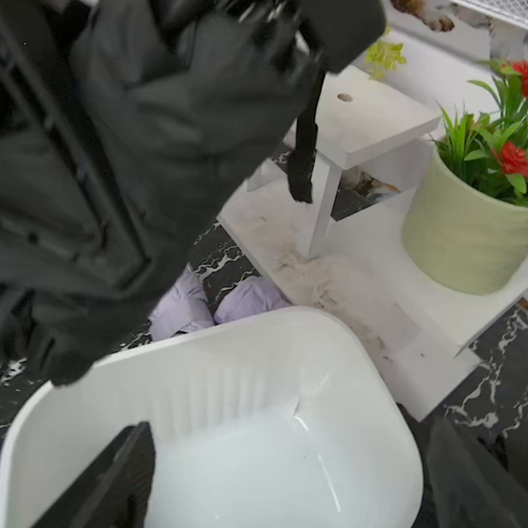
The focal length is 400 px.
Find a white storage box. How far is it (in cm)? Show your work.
Location: (28, 411)
Edges: (4, 438), (413, 438)
Size in the image = 413 − 4 = 409 px
True size ≈ 25.6 cm
Distance from the camera = focal length × true size / size in the image = 400 × 25.6 / 409 = 25.0 cm
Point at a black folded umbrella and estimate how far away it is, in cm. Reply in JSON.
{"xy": [172, 98], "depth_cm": 11.3}
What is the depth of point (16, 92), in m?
0.114
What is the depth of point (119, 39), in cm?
11.2
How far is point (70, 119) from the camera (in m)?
0.115
